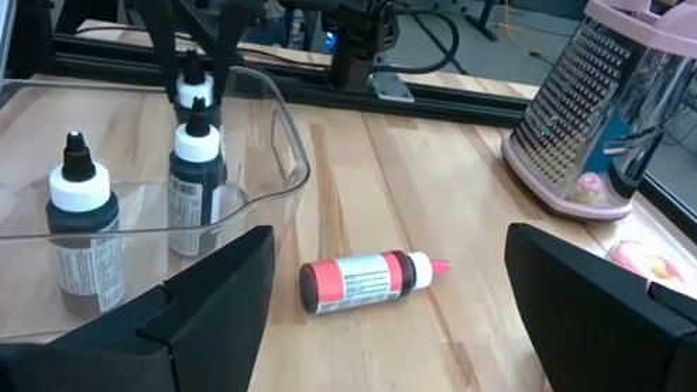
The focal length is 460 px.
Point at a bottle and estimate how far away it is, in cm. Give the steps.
Location: (356, 281)
Opposite edges: (371, 256), (378, 302)
Apparent size = √((378 − 371)² + (302 − 256)²) = 47 px
True size ≈ 3.2 cm
Depth = focal length × true size / apparent size = 460 × 3.2 / 47 = 31.3 cm
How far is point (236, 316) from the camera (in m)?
0.08
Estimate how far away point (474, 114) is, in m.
0.64
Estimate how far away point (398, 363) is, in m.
0.30
